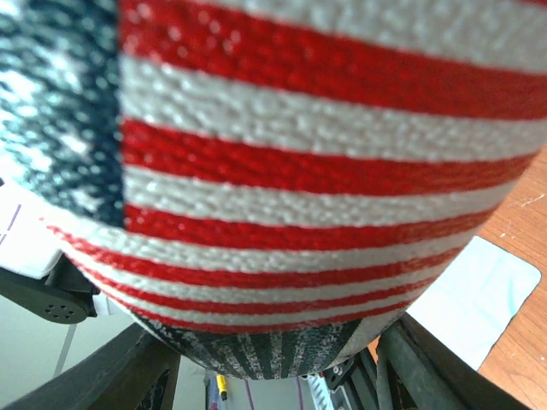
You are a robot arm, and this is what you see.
> What depth does the camera see the surface at (503, 316) at (mm)? Use a full sentence.
The z-distance from the camera to the surface at (503, 316) is 298 mm.
> What depth does the camera see the surface at (46, 365) at (mm)? Use a full sentence.
The z-distance from the camera to the surface at (46, 365) is 1043 mm.
> What depth does the camera see the surface at (267, 165) at (mm)? Use a full sentence.
The z-distance from the camera to the surface at (267, 165) is 42 mm.
> What depth does the camera see the surface at (420, 371) at (mm)? Use a full sentence.
The z-distance from the camera to the surface at (420, 371) is 70 mm.
> What depth does the camera see the surface at (61, 271) at (mm)? Use a full sentence.
The z-distance from the camera to the surface at (61, 271) is 410 mm.
> What depth does the camera see the surface at (91, 238) at (mm)? Use a full sentence.
The z-distance from the camera to the surface at (91, 238) is 49 mm.
